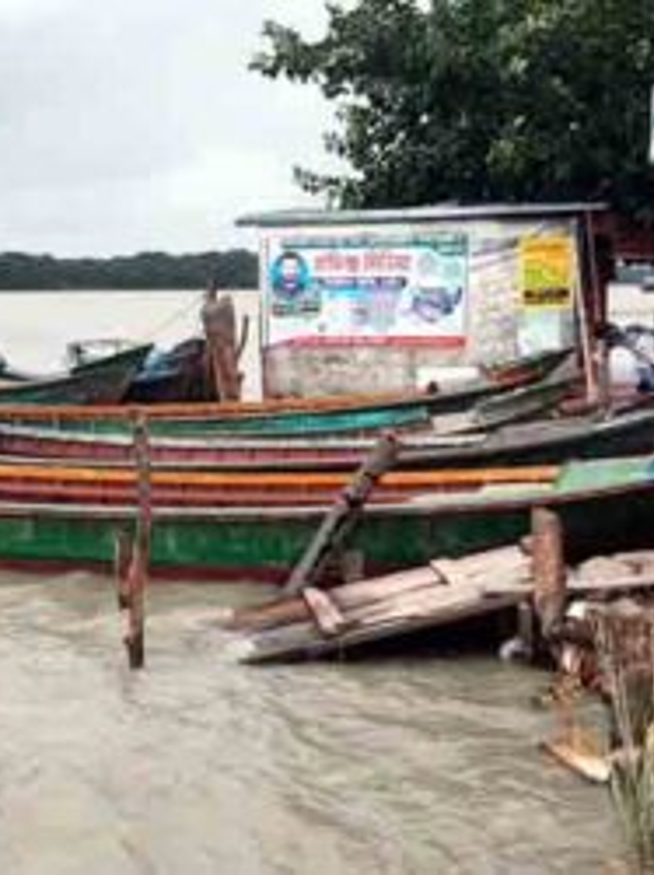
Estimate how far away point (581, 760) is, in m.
8.320
